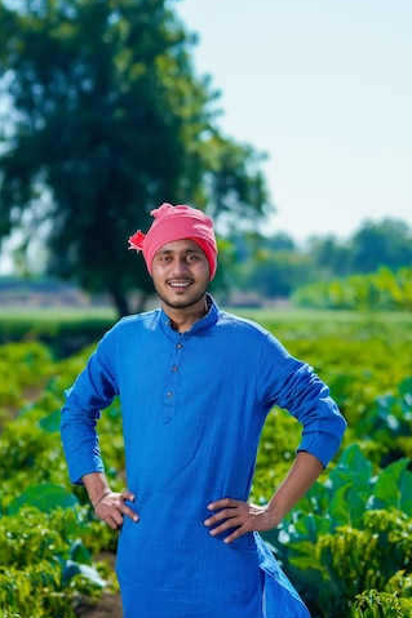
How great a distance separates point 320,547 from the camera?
180 inches

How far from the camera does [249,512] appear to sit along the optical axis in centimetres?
277

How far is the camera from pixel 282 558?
4.95 m

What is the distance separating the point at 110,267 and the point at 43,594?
88.4 ft

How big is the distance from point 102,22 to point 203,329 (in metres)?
31.0

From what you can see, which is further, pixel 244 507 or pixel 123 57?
pixel 123 57

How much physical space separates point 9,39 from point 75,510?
30943mm

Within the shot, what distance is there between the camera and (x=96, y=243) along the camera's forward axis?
31.3 meters

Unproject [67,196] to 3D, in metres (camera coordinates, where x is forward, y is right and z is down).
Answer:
(30.12, -4.19, -3.40)

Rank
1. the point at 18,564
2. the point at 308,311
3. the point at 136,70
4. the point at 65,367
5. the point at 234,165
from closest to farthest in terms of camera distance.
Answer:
the point at 18,564, the point at 65,367, the point at 136,70, the point at 234,165, the point at 308,311

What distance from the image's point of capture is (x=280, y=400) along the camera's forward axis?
2.87m

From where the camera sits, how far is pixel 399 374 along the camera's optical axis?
1190 centimetres

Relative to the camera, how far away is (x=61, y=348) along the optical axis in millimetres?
33735

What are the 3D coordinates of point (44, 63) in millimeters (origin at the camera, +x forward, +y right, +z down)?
(32662, -5325, -8095)

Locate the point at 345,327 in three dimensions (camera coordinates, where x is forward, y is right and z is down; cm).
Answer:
(3288, 457, 59)

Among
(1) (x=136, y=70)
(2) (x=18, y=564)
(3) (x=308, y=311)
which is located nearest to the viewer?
(2) (x=18, y=564)

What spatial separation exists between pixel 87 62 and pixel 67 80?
1.10m

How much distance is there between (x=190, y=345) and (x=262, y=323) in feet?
102

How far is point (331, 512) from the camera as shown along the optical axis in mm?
4854

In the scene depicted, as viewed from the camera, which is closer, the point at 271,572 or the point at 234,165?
the point at 271,572

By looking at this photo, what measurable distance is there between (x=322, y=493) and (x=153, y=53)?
29.4 metres

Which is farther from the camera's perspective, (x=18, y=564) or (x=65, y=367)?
(x=65, y=367)

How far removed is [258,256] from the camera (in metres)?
39.2
